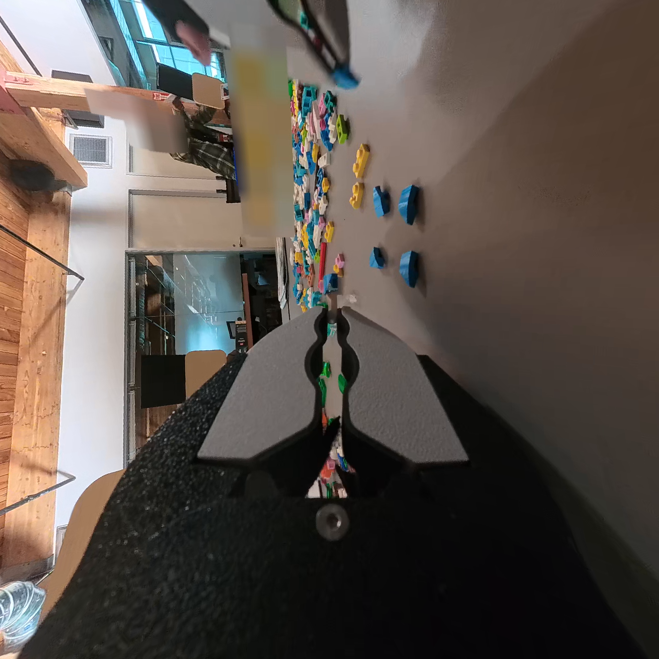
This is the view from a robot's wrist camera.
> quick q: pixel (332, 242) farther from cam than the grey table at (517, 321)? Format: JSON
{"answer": true}
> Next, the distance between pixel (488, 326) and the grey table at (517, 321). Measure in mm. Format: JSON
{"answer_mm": 10}
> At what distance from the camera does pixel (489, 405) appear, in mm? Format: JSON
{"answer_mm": 88}
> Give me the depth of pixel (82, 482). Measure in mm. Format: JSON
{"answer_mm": 3144}
